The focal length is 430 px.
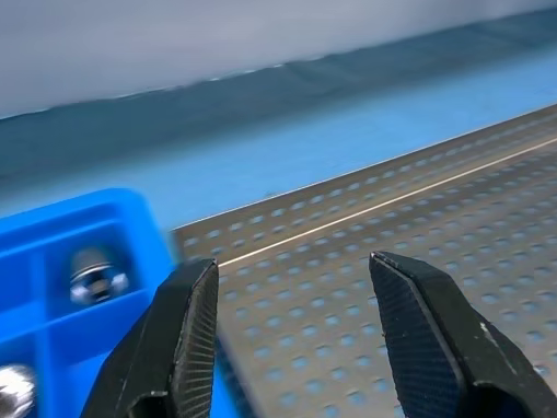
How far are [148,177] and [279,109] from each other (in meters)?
0.167

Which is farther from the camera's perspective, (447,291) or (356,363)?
(356,363)

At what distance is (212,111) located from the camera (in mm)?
458

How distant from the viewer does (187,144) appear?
40.7 centimetres

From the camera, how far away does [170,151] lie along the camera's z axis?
1.306 ft

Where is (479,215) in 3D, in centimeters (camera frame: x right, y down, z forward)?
(15.6, 0.5, 34.3)

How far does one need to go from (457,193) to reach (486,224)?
38 millimetres

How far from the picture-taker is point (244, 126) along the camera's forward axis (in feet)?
1.421

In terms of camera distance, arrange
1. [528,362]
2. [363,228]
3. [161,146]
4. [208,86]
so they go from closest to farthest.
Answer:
[528,362], [363,228], [161,146], [208,86]

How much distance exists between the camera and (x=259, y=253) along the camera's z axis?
30.2 cm

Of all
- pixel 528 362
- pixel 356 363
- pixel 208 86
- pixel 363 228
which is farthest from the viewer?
pixel 208 86

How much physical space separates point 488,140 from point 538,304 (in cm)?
17.5

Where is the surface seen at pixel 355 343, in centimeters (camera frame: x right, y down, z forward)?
(4.4, 7.8, 25.4)

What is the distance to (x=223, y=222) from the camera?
0.304m

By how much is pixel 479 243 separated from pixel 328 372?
0.157 meters

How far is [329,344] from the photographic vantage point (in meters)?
0.253

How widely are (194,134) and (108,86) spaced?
0.446 feet

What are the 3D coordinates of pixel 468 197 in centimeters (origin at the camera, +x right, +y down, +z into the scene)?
(15.3, -0.9, 35.6)

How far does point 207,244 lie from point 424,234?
0.158 m

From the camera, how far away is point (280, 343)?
25.2cm

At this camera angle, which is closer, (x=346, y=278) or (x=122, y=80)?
(x=346, y=278)

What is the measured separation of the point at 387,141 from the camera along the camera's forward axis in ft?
1.356

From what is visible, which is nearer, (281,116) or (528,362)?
(528,362)
